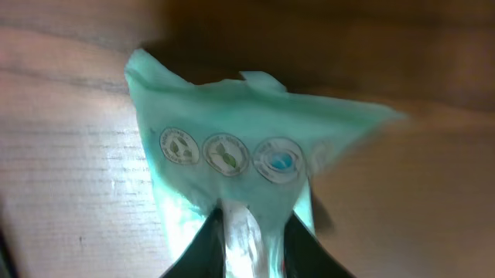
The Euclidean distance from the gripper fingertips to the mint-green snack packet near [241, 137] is 35mm.
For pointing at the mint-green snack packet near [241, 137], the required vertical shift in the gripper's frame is up.
